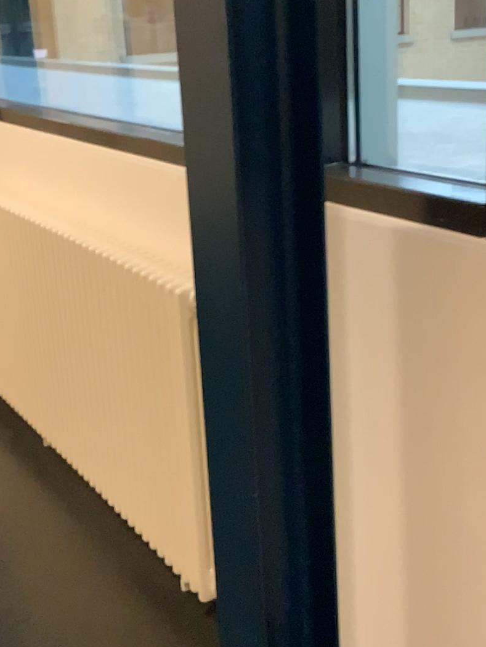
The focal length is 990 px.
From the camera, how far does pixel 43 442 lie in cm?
330

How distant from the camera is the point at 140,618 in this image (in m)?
2.37

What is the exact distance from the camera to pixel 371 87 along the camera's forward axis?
177 centimetres

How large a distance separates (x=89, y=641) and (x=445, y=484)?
1.07m

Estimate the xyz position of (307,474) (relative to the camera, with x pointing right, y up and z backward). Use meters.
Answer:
(0.11, -0.25, -1.66)

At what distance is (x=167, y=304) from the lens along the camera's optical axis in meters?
2.13

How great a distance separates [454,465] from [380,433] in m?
0.20

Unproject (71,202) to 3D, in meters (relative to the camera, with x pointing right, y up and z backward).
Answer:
(-0.49, 0.34, -2.80)

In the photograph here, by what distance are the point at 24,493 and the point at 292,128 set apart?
6.15 feet

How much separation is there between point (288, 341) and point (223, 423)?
6.8 inches

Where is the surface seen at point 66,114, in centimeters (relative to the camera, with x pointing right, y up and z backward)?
(-52, 62, -291)

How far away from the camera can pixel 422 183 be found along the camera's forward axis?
162 cm

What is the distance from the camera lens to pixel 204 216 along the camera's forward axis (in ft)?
4.72

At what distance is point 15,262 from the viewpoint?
123 inches

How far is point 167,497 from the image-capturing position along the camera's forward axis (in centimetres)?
237

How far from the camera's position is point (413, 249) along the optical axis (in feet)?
5.07
